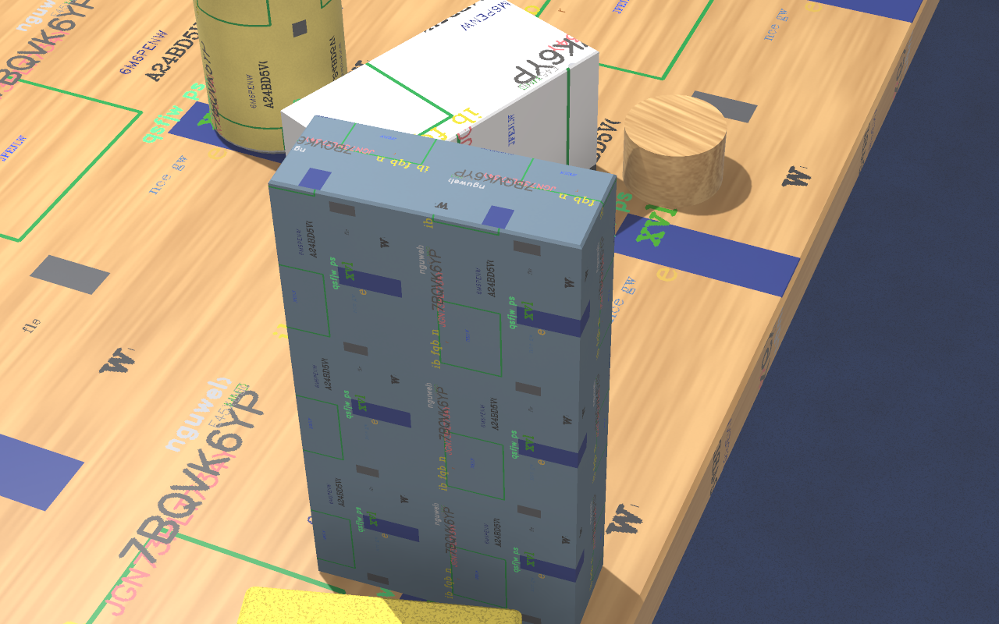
### The cylinder at (673,150) — depth? No need to be exact. Answer in a sentence.
Its depth is about 80 centimeters.

### Checking: how far is the box at (449,363) from my camera right now? No need to be exact. Answer in a sentence.
Its depth is about 57 centimeters.

### Please compute the straight-line distance between pixel (895,477) and the cylinder at (673,150). No need to be exact. Tell me briefly.
88 centimeters

